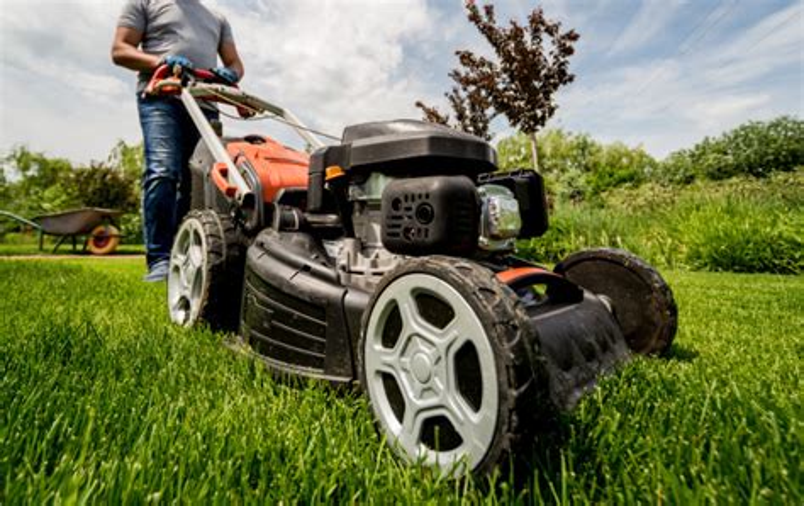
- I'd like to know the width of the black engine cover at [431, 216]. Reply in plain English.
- Close to 0.134m.
